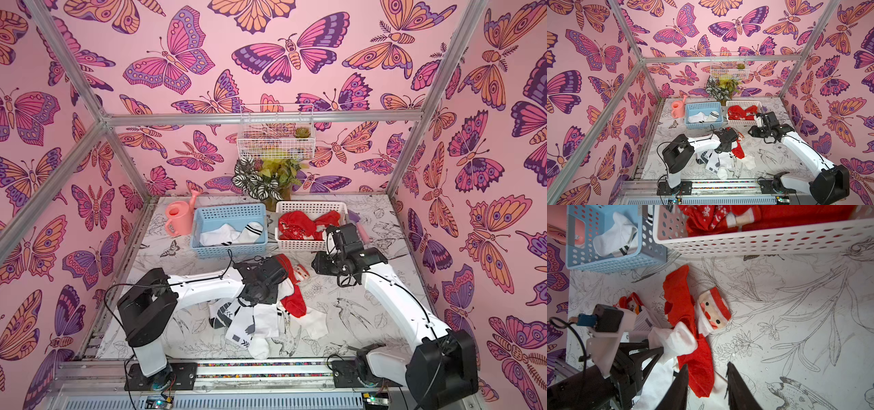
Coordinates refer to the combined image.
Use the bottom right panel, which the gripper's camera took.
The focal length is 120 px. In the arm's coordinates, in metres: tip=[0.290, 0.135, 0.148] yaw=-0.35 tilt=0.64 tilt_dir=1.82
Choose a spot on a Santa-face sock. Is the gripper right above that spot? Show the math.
Santa-face sock: pixel (714, 311)
Where the gripper would land: (736, 336)
Error right in the image ≈ -0.034 m
Error up in the image ≈ 0.046 m
Image right, in the arm's axes = (cos(yaw), sin(yaw)) = (cos(-0.35), sin(-0.35)) = (0.939, -0.343)
Image up, in the arm's axes = (-sin(yaw), cos(yaw)) = (0.343, 0.939)
Move = error right × image right + error up × image up = -0.034 × (0.939, -0.343) + 0.046 × (0.343, 0.939) = (-0.016, 0.055) m
New position = tip + move = (0.290, 0.135) + (-0.016, 0.055) = (0.274, 0.190) m
Distance to move = √((-0.016)² + 0.055²) = 0.057 m
Lined up (within 0.02 m)? 0.057 ≥ 0.02, so no
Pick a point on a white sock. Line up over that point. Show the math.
White sock: pixel (677, 340)
Where the gripper would land: (736, 336)
Error right in the image ≈ -0.103 m
Error up in the image ≈ -0.006 m
Image right, in the arm's axes = (cos(yaw), sin(yaw)) = (cos(-0.35), sin(-0.35)) = (0.939, -0.343)
Image up, in the arm's axes = (-sin(yaw), cos(yaw)) = (0.343, 0.939)
Move = error right × image right + error up × image up = -0.103 × (0.939, -0.343) + (-0.006) × (0.343, 0.939) = (-0.099, 0.030) m
New position = tip + move = (0.290, 0.135) + (-0.099, 0.030) = (0.191, 0.165) m
Distance to move = √((-0.099)² + 0.030²) = 0.103 m
Lined up already (within 0.02 m)? 0.103 ≥ 0.02, so no
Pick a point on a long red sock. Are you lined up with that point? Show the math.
Long red sock: pixel (679, 297)
Where the gripper would land: (736, 336)
Error right in the image ≈ -0.099 m
Error up in the image ≈ 0.072 m
Image right, in the arm's axes = (cos(yaw), sin(yaw)) = (cos(-0.35), sin(-0.35)) = (0.939, -0.343)
Image up, in the arm's axes = (-sin(yaw), cos(yaw)) = (0.343, 0.939)
Move = error right × image right + error up × image up = -0.099 × (0.939, -0.343) + 0.072 × (0.343, 0.939) = (-0.068, 0.102) m
New position = tip + move = (0.290, 0.135) + (-0.068, 0.102) = (0.222, 0.237) m
Distance to move = √((-0.068)² + 0.102²) = 0.123 m
Lined up (within 0.02 m)? 0.123 ≥ 0.02, so no
